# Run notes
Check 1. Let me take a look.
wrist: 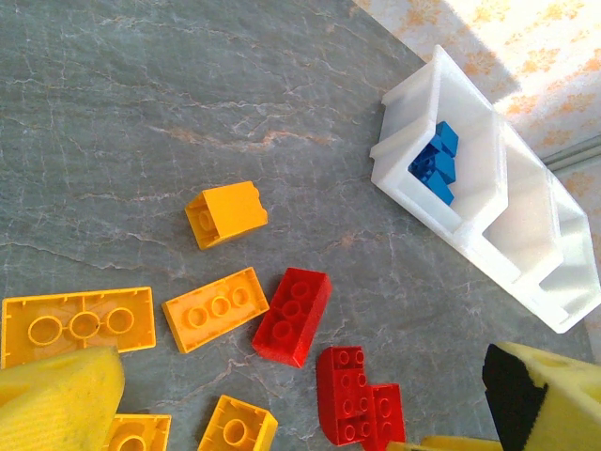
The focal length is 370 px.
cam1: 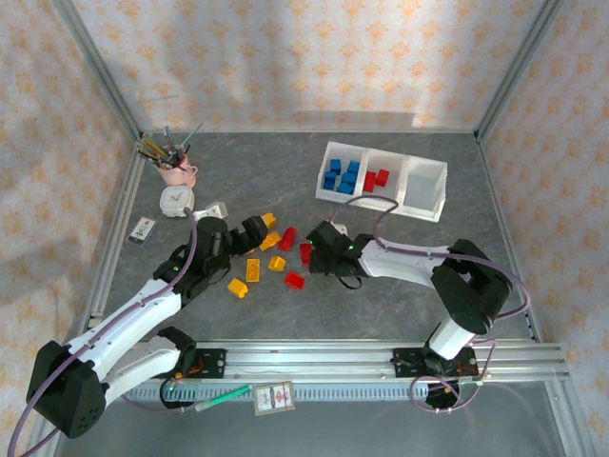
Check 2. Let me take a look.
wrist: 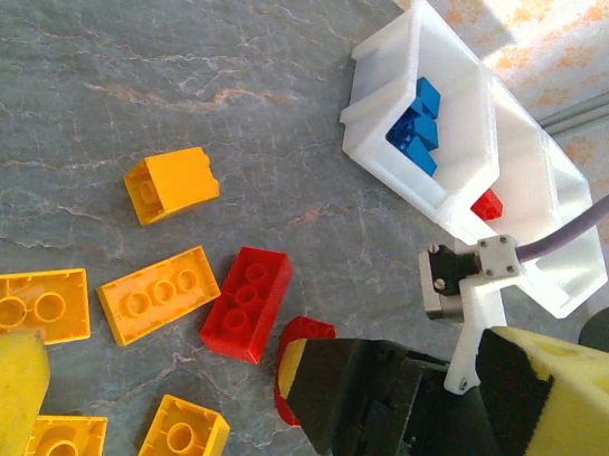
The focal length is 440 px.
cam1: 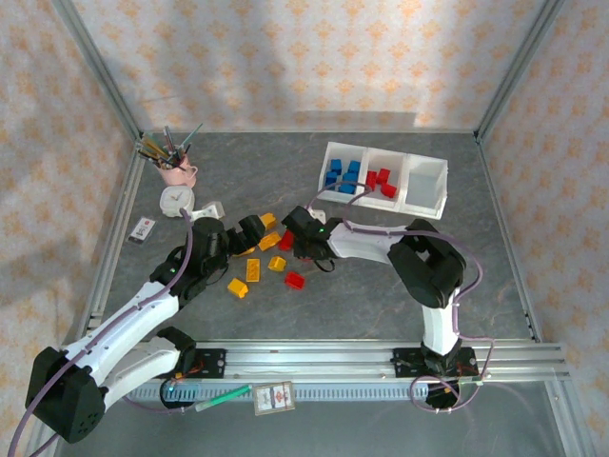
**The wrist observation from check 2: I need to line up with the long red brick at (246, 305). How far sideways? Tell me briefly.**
Something like 0.3 inches to the left.

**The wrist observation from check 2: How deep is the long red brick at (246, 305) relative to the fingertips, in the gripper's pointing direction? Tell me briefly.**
Around 5.1 inches to go.

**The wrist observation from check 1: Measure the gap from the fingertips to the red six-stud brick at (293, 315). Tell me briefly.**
approx 6.5 inches

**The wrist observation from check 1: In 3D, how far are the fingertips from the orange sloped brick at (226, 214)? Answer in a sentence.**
The orange sloped brick at (226, 214) is 6.0 inches away.

